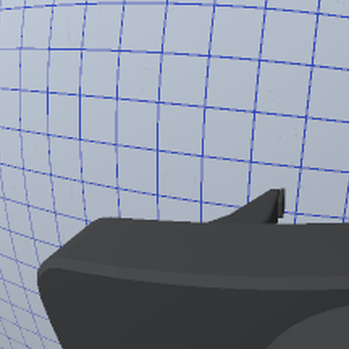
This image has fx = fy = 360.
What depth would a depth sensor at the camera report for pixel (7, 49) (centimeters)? roughly 23.2 cm
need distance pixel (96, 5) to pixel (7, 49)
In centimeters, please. roughly 8.1 cm
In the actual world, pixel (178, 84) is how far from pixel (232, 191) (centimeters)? roughly 6.6 cm
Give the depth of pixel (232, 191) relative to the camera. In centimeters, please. roughly 20.0 cm
